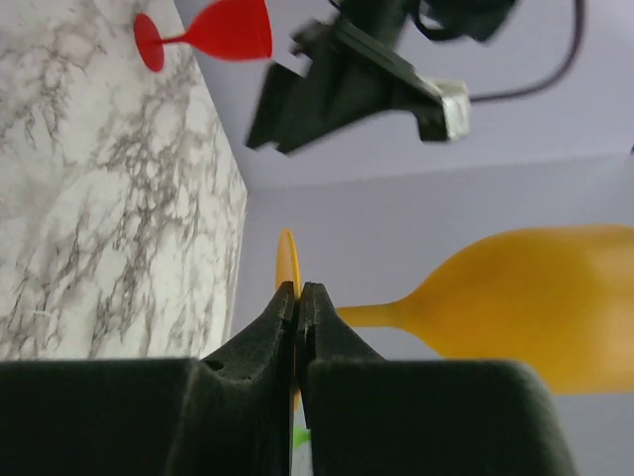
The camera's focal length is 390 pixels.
Ranking point <312, 245> and point <170, 270> by depth, the farther comes out as point <312, 245>.
Ranking point <220, 85> and point <248, 159> by depth, the farther comes out as point <248, 159>.
Ranking point <278, 45> and point <556, 362> by depth, the farther comes out as point <278, 45>.
From point <278, 45> to point <170, 270> it is 0.45 metres.
Seen from the camera, point <434, 139> lies at a depth of 0.34 metres.
